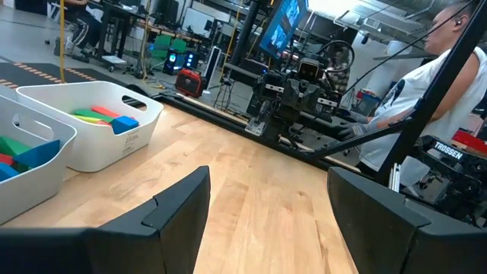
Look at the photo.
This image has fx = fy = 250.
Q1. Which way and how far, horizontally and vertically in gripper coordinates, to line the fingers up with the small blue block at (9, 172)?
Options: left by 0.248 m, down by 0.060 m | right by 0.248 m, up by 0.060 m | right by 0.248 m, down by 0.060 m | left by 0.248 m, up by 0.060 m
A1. left by 0.248 m, down by 0.060 m

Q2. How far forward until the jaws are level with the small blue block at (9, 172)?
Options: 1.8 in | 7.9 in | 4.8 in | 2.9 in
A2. 4.8 in

